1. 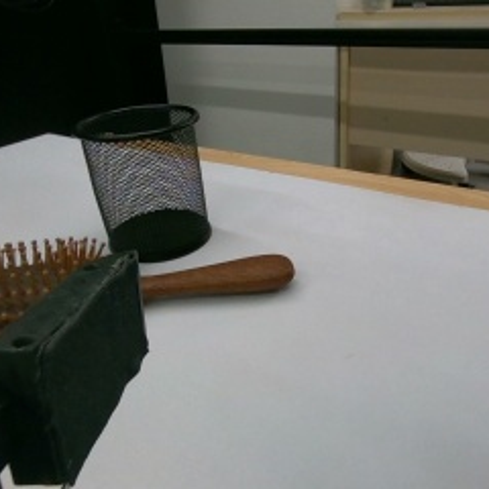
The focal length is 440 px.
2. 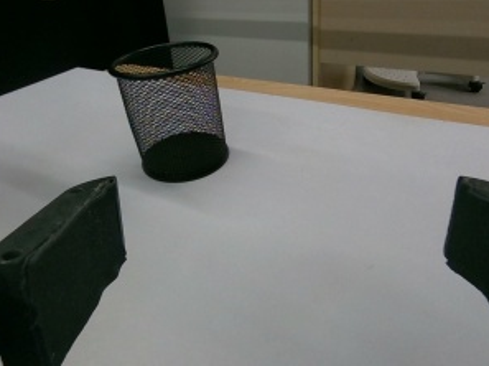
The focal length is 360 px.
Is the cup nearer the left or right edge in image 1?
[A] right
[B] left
B
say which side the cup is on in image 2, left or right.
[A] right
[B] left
B
